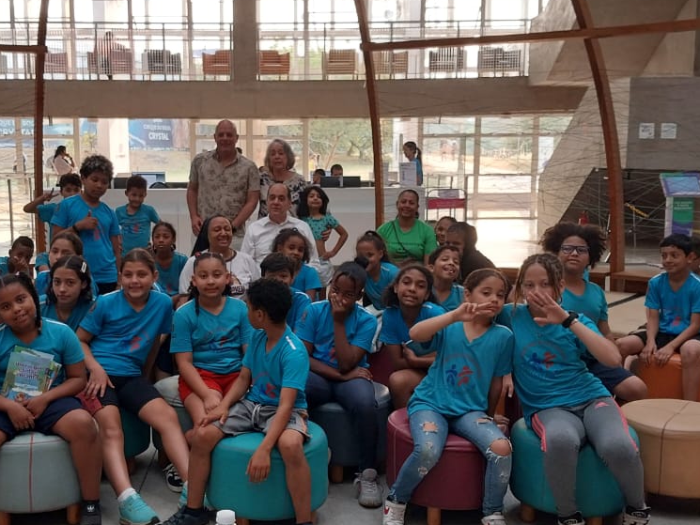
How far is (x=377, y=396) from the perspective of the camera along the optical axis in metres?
4.40

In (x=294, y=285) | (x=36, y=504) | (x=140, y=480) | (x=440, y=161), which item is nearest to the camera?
(x=36, y=504)

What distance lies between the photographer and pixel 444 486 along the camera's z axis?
3.77 m

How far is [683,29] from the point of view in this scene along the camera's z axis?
6501 mm

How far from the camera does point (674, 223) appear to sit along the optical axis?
33.5 feet

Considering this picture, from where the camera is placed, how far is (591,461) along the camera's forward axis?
3.74 m

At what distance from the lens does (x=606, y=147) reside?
7.74m

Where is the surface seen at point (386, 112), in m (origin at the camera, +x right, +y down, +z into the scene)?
(0.48, -1.99, 11.63)

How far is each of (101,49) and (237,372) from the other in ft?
46.8

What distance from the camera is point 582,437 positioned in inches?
147

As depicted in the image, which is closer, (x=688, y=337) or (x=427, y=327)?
(x=427, y=327)

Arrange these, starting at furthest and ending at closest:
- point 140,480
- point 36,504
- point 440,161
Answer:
point 440,161 > point 140,480 > point 36,504

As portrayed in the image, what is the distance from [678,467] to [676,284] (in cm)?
196

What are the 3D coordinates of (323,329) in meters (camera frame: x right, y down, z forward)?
(-0.13, 0.33, 4.37)

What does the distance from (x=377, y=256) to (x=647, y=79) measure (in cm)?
915

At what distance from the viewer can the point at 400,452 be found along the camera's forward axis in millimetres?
3891

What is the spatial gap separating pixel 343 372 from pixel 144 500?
3.73 feet

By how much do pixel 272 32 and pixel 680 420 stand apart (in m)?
15.4

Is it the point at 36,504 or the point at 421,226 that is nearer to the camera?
the point at 36,504

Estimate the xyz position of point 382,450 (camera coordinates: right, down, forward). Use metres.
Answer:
(0.16, 0.94, 4.39)

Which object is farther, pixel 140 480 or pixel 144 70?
pixel 144 70

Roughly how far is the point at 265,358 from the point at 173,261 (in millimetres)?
2372

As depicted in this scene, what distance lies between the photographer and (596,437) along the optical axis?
3.70m
